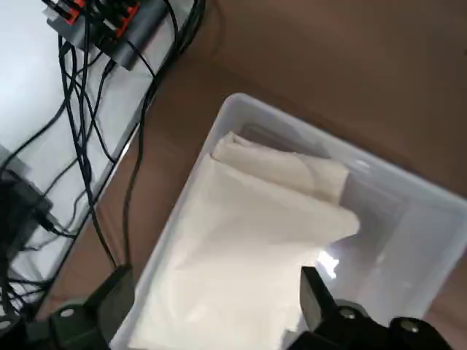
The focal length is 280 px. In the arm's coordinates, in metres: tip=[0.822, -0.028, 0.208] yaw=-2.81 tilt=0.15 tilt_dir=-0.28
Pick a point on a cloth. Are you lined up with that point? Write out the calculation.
Cloth: pixel (260, 214)
Where the gripper would land: (243, 226)
Offset right in the picture ≈ 0.016 m
Offset up in the picture ≈ 0.012 m
Picture right, in the arm's axes = (cos(yaw), sin(yaw)) = (cos(-2.81), sin(-2.81)) = (-0.946, -0.326)
Picture up, in the arm's axes = (-sin(yaw), cos(yaw)) = (0.326, -0.946)
Move = offset right × picture right + offset up × picture up = 0.016 × (-0.946, -0.326) + 0.012 × (0.326, -0.946) = (-0.011, -0.017) m
Goal = tip + move = (0.822, -0.028) + (-0.011, -0.017) = (0.811, -0.045) m
Length of the move = √((-0.011)² + (-0.017)²) = 0.02025 m
Lined up (within 0.02 m)? 0.02025 ≥ 0.02, so no
